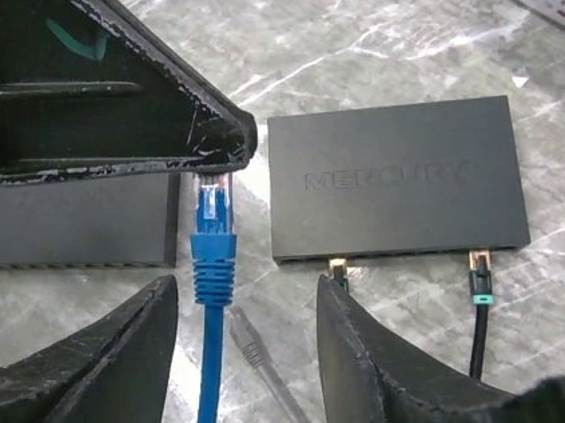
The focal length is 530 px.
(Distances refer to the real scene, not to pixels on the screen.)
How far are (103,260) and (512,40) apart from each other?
1.080ft

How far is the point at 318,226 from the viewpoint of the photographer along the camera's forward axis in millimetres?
342

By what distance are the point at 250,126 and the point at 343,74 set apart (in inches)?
10.17

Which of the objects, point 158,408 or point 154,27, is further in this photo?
point 154,27

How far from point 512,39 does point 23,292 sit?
15.85 inches

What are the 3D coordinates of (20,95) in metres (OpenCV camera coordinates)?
(-0.070, -0.031, 0.137)

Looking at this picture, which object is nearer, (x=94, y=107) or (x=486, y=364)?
(x=94, y=107)

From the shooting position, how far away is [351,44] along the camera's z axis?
40.2cm

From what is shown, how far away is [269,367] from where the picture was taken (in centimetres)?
34.4

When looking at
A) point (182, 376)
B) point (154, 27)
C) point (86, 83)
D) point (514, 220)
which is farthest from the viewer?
point (154, 27)

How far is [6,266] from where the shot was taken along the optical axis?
0.37 m

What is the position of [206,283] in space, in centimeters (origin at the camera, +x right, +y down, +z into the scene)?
(-2.4, 2.2, 16.1)

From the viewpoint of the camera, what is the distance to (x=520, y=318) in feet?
1.09

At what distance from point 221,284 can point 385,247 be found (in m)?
0.19

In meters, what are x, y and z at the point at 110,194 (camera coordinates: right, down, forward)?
(-0.121, -0.012, 0.365)

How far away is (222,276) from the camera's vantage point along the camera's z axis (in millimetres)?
161

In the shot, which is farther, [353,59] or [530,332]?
[353,59]

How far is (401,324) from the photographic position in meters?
0.34

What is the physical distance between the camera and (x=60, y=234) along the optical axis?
362 millimetres

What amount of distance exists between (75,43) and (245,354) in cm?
25.2

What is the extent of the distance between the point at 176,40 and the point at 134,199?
0.473ft

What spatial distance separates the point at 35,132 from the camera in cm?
14.8

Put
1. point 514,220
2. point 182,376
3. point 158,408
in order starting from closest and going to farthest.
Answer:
point 158,408, point 514,220, point 182,376
